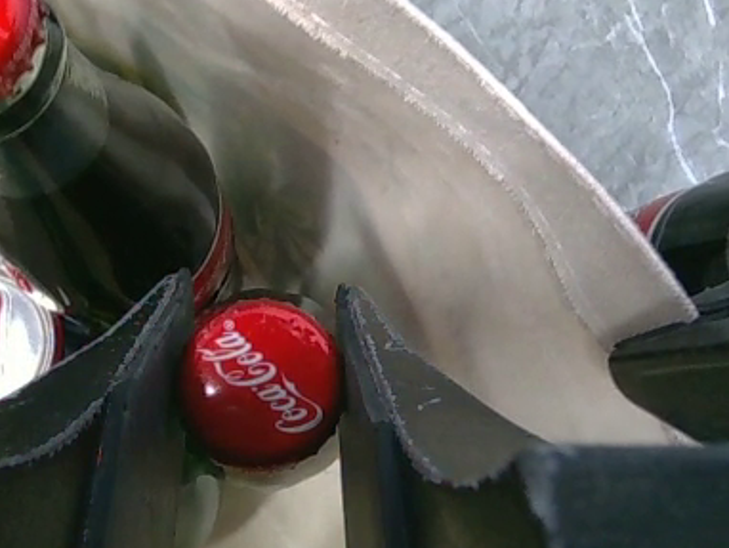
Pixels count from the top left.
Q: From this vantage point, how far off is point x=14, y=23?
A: 9 centimetres
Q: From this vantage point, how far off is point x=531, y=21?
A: 41 centimetres
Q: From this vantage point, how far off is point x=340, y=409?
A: 9 centimetres
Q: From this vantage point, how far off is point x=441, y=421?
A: 8 centimetres
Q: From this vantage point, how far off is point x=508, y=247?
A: 16 centimetres
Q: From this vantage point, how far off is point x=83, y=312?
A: 19 centimetres
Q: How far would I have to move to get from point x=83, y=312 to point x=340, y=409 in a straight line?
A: 12 centimetres
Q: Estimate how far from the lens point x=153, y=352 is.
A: 10 centimetres
